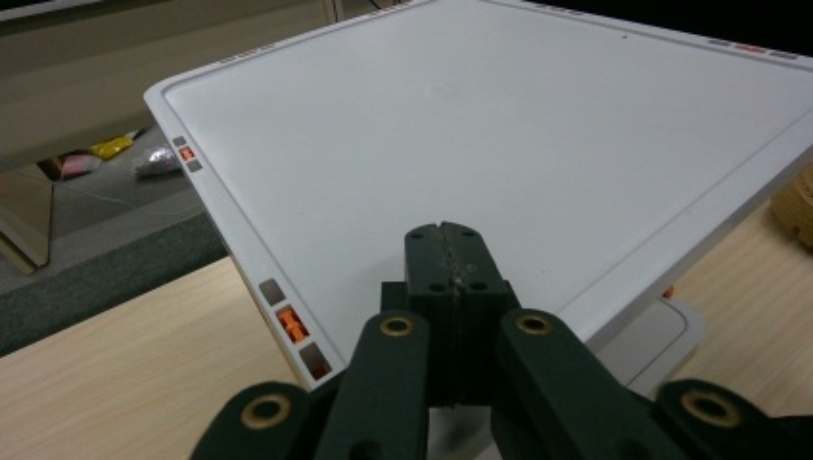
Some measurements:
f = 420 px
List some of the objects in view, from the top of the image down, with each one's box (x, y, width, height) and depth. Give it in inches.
white plastic board: [146, 0, 667, 385], 6.2 in
yellow package: [90, 136, 44, 25], 78.4 in

